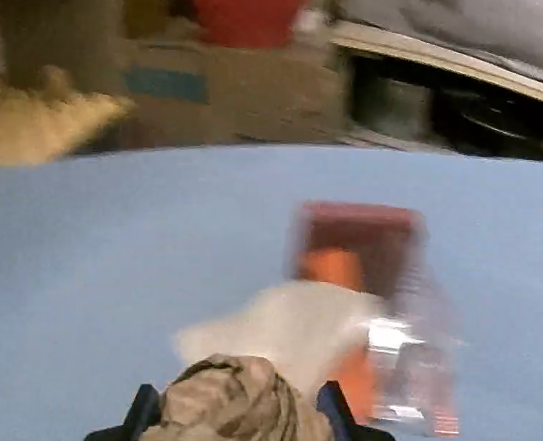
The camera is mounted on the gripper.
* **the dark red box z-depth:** 200 mm
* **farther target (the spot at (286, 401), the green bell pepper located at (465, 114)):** can't see any green bell pepper
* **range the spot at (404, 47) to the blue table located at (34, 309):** 701 mm
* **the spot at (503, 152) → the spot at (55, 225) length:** 817 mm
